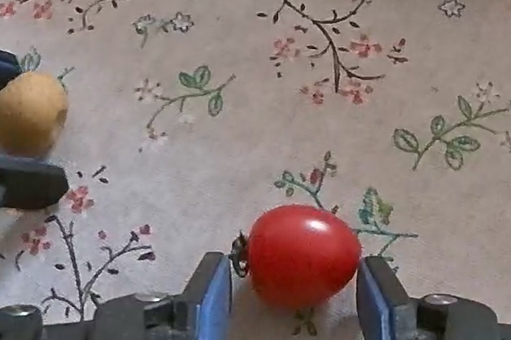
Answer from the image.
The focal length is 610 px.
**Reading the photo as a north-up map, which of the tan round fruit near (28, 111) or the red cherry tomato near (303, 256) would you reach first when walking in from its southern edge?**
the red cherry tomato

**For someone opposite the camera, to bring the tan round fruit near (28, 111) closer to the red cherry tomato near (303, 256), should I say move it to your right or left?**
left

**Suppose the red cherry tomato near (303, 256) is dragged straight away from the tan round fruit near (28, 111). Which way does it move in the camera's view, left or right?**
right

